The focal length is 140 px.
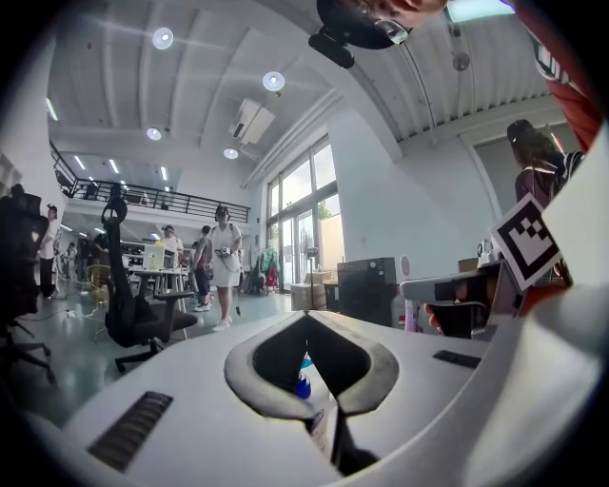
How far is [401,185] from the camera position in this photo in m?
1.996

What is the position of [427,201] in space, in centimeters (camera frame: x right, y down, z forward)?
(181.3, -58.0, 169.4)

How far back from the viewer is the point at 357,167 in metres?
2.624

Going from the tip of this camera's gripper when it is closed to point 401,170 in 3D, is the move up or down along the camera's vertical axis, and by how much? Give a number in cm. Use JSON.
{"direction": "up", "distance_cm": 121.7}

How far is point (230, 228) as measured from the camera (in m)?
1.870

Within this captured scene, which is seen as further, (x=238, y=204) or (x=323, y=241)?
(x=238, y=204)

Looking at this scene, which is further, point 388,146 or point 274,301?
point 274,301

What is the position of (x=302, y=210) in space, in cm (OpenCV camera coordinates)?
(-5.8, -90.2, 427.0)

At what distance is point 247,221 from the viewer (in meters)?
6.585

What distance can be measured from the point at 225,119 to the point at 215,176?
253.7 cm

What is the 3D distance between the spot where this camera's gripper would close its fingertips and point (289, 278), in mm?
4484

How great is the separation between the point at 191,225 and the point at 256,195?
10.133 feet

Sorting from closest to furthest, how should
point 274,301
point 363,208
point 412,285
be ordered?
point 412,285, point 363,208, point 274,301

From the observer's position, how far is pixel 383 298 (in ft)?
4.573

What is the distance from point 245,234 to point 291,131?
4565 mm

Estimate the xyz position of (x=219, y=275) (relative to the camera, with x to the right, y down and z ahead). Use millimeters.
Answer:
(-1133, 467, 1741)

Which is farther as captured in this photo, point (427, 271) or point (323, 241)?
point (323, 241)

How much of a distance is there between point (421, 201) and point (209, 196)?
7.080 metres

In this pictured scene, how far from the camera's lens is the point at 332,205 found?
138.52 inches

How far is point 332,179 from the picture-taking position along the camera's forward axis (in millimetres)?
3575

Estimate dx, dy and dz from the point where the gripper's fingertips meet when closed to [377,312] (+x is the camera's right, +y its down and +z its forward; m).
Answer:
(0.813, 0.755, 1.307)

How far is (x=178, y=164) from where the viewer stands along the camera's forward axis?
4.577 metres

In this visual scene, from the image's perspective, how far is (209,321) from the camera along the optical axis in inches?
71.04

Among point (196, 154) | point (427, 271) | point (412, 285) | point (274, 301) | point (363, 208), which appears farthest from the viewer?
point (196, 154)

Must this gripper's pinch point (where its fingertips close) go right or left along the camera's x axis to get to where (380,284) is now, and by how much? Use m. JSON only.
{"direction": "right", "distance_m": 0.820}

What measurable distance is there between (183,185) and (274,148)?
161.96 inches

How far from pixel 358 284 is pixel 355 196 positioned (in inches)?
68.72
